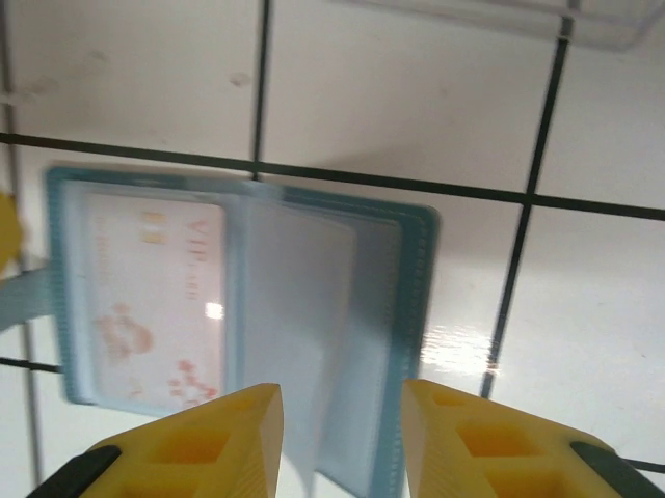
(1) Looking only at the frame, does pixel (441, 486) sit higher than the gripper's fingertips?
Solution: no
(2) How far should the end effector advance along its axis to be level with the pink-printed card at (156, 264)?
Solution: 72 millimetres
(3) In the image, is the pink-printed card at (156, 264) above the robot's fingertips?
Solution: yes
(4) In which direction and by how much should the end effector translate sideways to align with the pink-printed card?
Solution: left 71 millimetres
